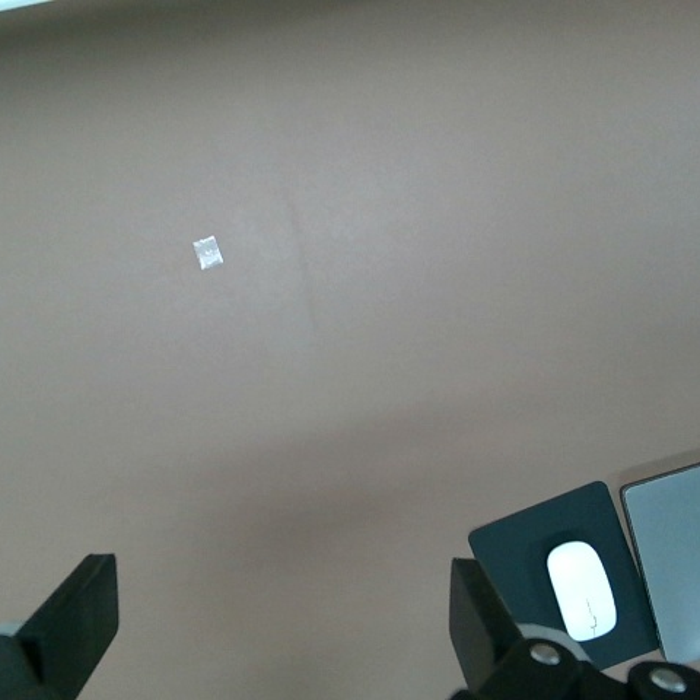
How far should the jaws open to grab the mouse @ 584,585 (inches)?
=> 2.3 inches
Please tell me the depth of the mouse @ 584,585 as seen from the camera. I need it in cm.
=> 60.4 centimeters
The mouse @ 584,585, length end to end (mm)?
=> 109 millimeters
